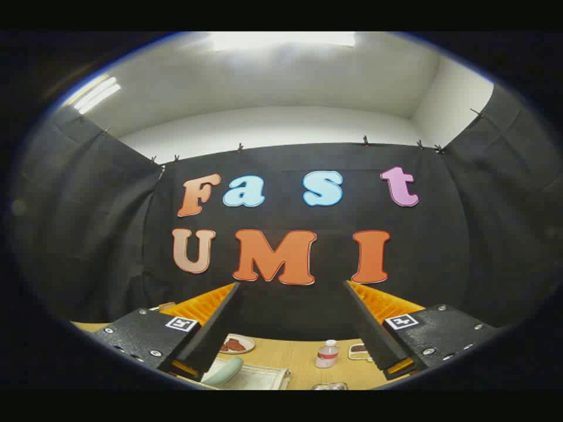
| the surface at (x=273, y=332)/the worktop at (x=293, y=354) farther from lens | surface at (x=273, y=332) |
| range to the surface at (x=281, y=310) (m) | 0.643 |
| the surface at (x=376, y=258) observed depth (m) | 0.660 |
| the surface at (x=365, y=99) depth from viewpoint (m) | 1.513 |
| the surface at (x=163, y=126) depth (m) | 1.726 |
